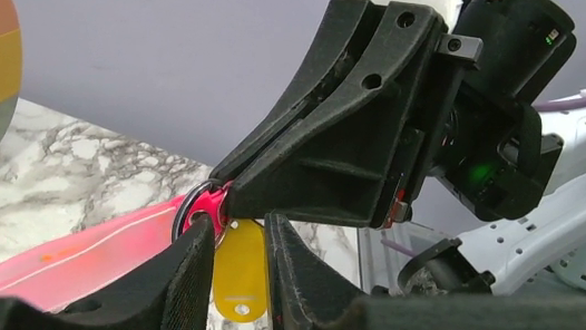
Question: Closer to the jaws, the yellow key or is it the pink elongated key tag?
Answer: the yellow key

